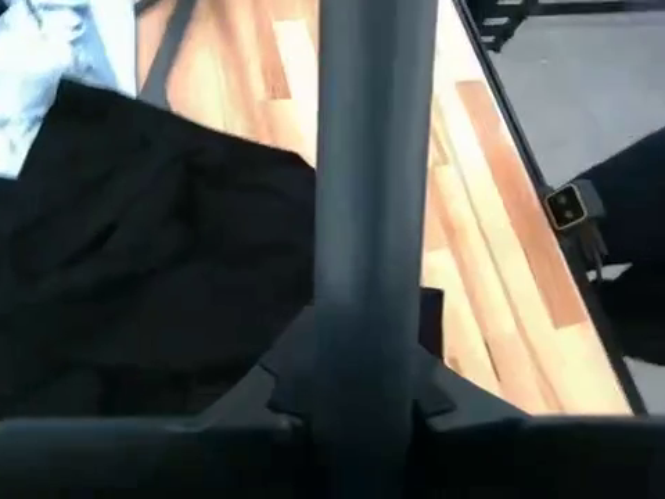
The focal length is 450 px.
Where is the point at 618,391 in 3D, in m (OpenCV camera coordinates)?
(0.309, 0.154, 0.508)

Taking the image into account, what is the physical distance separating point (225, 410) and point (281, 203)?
0.388 metres

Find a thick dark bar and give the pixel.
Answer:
[371, 208]

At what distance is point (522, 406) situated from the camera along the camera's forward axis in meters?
0.474

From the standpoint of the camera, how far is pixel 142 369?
0.353m

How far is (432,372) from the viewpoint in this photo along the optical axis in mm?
73

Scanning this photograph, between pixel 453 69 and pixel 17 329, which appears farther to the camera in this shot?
pixel 453 69

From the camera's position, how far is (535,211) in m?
0.565

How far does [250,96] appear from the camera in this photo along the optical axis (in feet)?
1.717

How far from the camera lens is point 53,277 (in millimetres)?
358

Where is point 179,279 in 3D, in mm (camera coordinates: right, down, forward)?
(-132, 26, 376)

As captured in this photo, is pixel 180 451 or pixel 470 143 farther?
pixel 470 143

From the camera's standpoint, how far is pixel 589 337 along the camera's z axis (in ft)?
1.715

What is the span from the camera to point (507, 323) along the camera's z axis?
1.653ft

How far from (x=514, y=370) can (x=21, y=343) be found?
1.535 feet

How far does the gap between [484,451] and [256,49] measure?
1.913 feet

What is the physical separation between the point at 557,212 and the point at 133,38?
0.533 m

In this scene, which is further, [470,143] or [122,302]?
[470,143]
